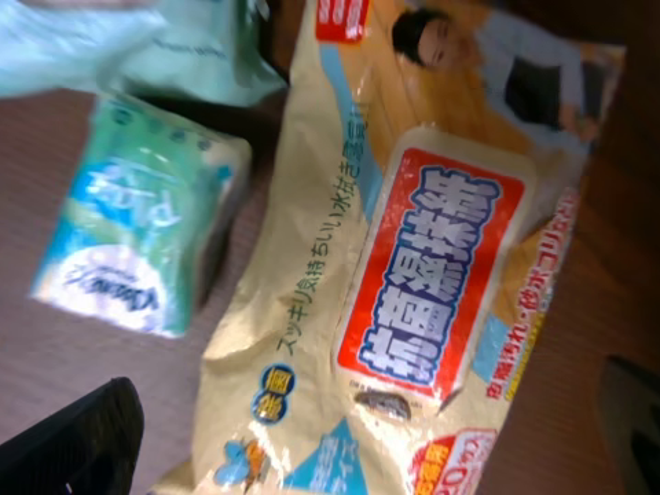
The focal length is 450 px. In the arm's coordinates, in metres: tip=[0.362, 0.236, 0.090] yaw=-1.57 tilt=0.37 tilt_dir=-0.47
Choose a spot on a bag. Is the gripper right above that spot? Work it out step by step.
Bag: at (7, 48)
Spot straight below the gripper: (325, 327)
Offset right in the picture ≈ -0.095 m
Offset up in the picture ≈ 0.088 m
Picture right, in the arm's axes = (cos(yaw), sin(yaw)) = (cos(-1.57), sin(-1.57)) = (0.001, -1.000)
Picture up, in the arm's axes = (-sin(yaw), cos(yaw)) = (1.000, 0.001)
Move = offset right · picture right + offset up · picture up = -0.095 · (0.001, -1.000) + 0.088 · (1.000, 0.001) = (0.088, 0.095) m
Goal = tip + move = (0.362, 0.236) + (0.088, 0.095) = (0.450, 0.331) m
Length of the move = √(0.088² + 0.095²) = 0.129 m
Lined up (within 0.02 m)? 0.129 ≥ 0.02, so no
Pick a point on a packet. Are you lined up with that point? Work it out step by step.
Packet: at (160, 179)
Spot straight below the gripper: (325, 327)
Offset right in the picture ≈ -0.053 m
Offset up in the picture ≈ 0.050 m
Picture right, in the arm's axes = (cos(yaw), sin(yaw)) = (cos(-1.57), sin(-1.57)) = (0.001, -1.000)
Picture up, in the arm's axes = (-sin(yaw), cos(yaw)) = (1.000, 0.001)
Move = offset right · picture right + offset up · picture up = -0.053 · (0.001, -1.000) + 0.050 · (1.000, 0.001) = (0.050, 0.053) m
Goal = tip + move = (0.362, 0.236) + (0.050, 0.053) = (0.412, 0.289) m
Length of the move = √(0.050² + 0.053²) = 0.073 m
Lined up (within 0.02 m)? 0.073 ≥ 0.02, so no
